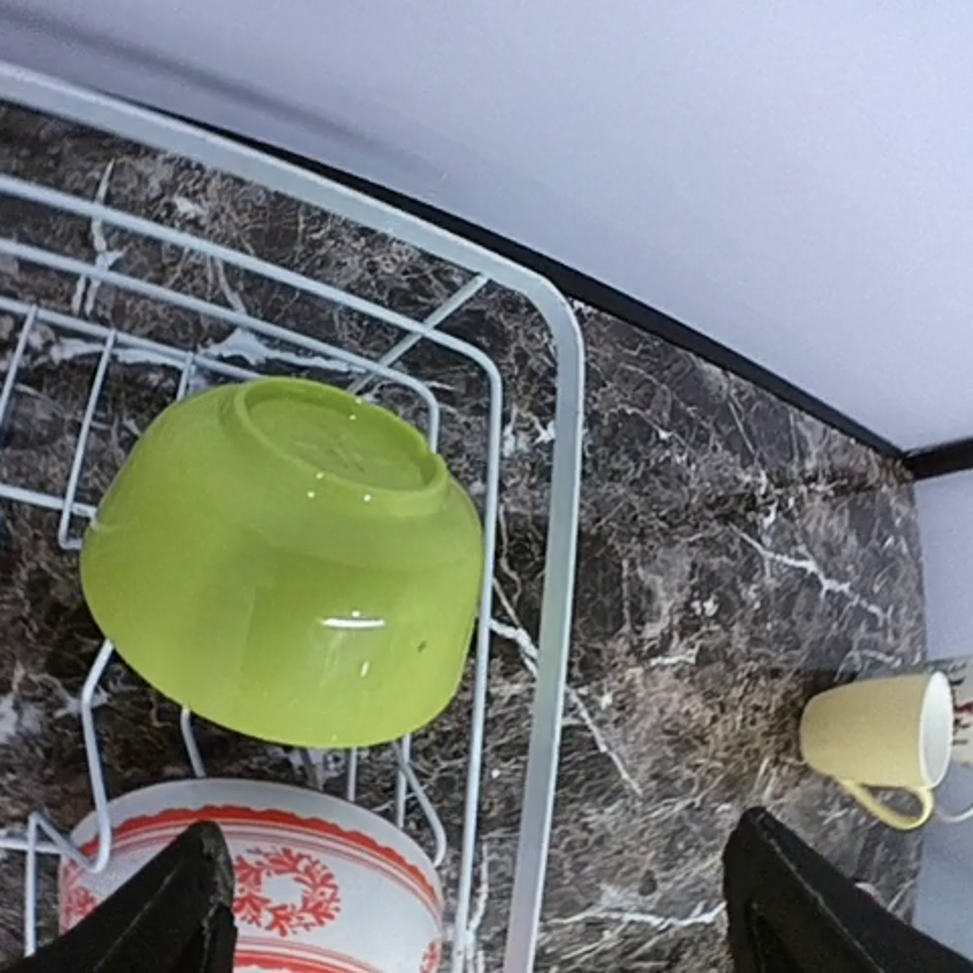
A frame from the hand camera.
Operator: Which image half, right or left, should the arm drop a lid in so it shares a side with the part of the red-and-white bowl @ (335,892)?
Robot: Left.
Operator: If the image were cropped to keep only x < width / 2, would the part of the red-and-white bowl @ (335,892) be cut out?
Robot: No.
